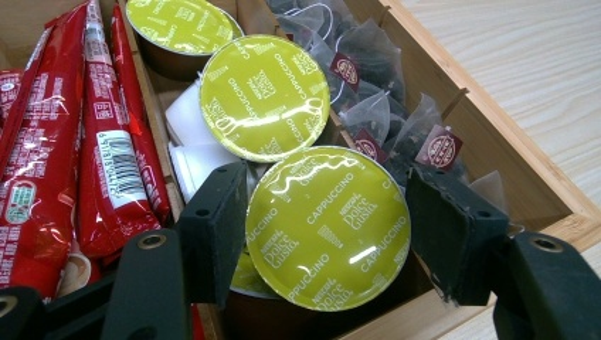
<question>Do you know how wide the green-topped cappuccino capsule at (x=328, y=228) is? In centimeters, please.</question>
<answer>About 4.5 centimeters across.</answer>
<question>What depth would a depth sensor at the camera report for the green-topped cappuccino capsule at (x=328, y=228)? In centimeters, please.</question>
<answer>Close to 8.3 centimeters.</answer>
